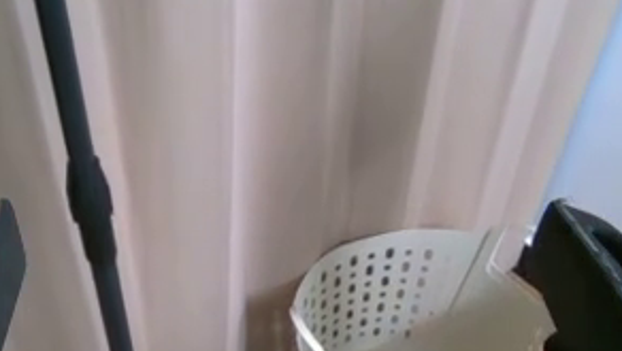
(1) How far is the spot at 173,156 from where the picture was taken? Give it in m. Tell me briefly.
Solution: In camera coordinates, the spot at 173,156 has a depth of 0.85 m.
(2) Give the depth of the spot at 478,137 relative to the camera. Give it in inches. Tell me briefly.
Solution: The spot at 478,137 has a depth from the camera of 48 in.
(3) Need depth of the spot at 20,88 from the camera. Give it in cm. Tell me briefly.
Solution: The depth of the spot at 20,88 is 63 cm.
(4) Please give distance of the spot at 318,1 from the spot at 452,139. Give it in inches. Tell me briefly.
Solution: The real-world distance between the spot at 318,1 and the spot at 452,139 is approximately 17 in.
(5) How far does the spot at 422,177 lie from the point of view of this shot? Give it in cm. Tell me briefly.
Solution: Seen from the camera, the spot at 422,177 lies at a depth of 120 cm.
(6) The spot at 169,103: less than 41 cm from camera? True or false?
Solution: False.
